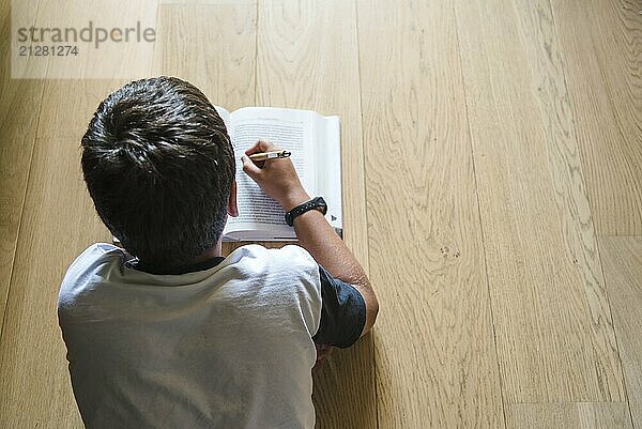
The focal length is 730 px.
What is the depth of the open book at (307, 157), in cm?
119.5
